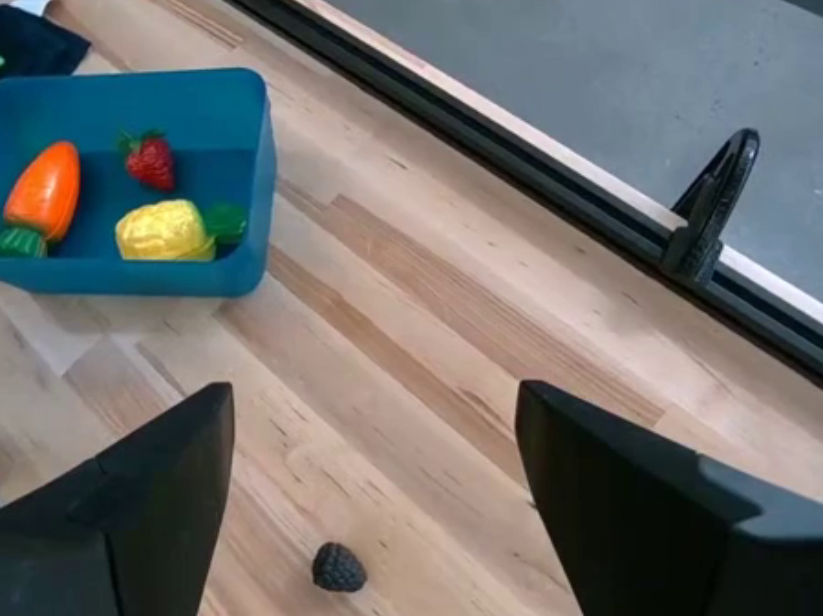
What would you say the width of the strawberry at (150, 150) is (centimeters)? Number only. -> 2.9
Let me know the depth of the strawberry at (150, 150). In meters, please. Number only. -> 0.379
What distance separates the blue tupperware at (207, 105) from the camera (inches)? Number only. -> 14.6
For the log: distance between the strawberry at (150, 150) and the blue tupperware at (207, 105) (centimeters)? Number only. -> 4.7
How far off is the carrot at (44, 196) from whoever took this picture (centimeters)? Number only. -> 37.3
